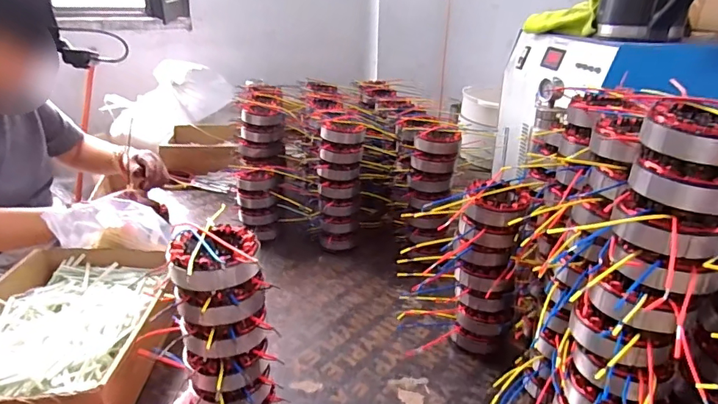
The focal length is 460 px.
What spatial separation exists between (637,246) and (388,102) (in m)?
0.724

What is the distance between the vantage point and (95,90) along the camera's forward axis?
1823 millimetres

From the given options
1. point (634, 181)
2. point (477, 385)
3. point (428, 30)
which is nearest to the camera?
point (634, 181)

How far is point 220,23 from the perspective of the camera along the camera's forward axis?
1902 millimetres

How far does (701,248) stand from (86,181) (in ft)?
6.747

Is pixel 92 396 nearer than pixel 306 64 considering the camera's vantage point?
Yes

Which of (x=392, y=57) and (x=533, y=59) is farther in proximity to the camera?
(x=392, y=57)

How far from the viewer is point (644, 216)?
1.245 feet

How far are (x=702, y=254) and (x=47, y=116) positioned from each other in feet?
3.872

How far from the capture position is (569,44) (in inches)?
35.27

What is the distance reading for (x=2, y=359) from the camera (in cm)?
55.4

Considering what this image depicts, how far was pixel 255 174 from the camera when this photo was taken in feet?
3.099

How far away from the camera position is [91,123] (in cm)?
194.6

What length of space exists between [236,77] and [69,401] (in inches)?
66.50

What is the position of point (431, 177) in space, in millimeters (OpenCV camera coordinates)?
(136, -45, 864)

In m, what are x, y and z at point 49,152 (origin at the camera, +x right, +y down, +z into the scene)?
(-0.704, -0.113, 1.044)

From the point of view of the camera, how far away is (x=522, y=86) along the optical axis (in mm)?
1035

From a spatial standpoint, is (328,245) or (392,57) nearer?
(328,245)

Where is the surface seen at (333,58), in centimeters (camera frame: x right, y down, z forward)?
(-11.2, -63.4, 203.7)

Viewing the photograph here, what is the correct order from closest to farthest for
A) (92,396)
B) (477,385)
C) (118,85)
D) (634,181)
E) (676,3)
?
(634,181) < (92,396) < (477,385) < (676,3) < (118,85)

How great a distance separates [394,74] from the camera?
1.579 meters

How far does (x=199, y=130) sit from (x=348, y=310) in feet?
2.907

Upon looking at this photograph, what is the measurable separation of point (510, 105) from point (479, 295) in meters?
0.595
